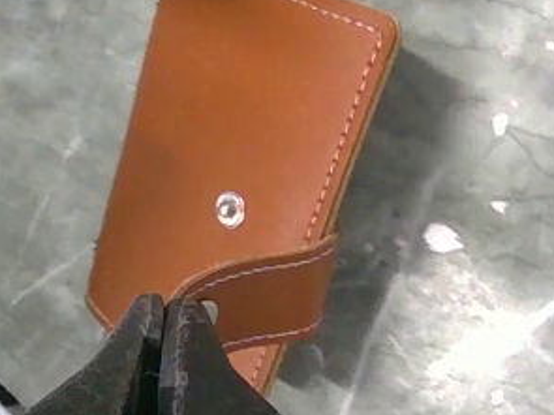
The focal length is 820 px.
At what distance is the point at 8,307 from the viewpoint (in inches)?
11.06

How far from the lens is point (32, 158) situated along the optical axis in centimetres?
26.3

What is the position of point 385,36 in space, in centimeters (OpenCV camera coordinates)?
(2.1, -3.3, 16.0)

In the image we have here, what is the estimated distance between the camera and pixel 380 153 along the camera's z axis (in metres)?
0.196

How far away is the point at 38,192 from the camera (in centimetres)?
26.3

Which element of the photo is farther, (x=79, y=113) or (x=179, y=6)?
(x=79, y=113)

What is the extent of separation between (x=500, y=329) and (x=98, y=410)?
11.9 cm

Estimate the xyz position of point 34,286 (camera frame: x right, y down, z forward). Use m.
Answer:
(-0.083, 0.027, 0.271)

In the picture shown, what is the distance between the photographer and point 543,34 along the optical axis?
6.82 inches

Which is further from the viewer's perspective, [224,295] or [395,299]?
[395,299]

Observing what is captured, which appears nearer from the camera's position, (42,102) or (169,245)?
(169,245)

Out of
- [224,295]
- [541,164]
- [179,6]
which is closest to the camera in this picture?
[224,295]

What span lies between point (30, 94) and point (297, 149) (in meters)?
0.121

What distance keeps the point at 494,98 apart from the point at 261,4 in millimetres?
54

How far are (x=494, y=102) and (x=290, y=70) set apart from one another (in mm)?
45

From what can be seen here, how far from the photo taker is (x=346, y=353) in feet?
0.685

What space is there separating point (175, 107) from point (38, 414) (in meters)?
0.121

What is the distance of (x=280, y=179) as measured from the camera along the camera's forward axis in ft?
0.587

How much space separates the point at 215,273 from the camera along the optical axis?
15.5 cm

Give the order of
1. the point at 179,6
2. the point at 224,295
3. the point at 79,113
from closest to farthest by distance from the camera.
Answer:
the point at 224,295, the point at 179,6, the point at 79,113

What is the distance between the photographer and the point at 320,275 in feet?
0.553

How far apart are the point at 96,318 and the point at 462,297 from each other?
106mm

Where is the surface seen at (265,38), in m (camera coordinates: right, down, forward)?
(-0.003, -0.037, 0.180)
